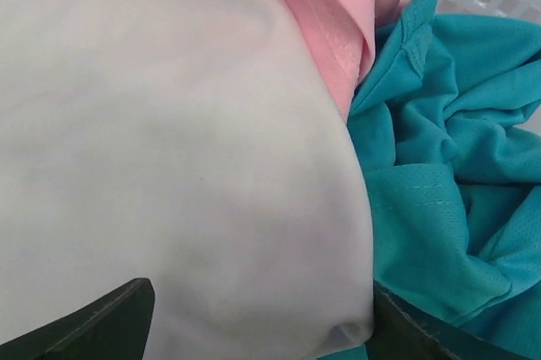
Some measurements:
Check whether the white cloth @ <139, 122> sits less than 10 centimetres away from the jaw tips. Yes or no?
Yes.
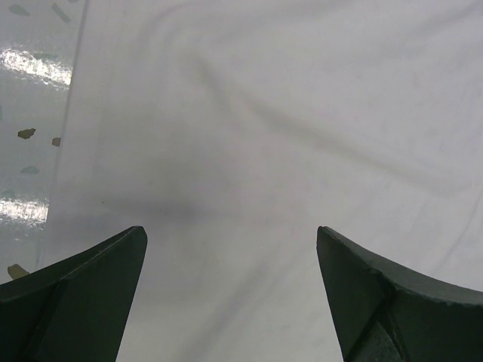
Check whether the white cloth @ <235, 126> sits less than 7 centimetres away from the jaw tips. Yes or no?
No.
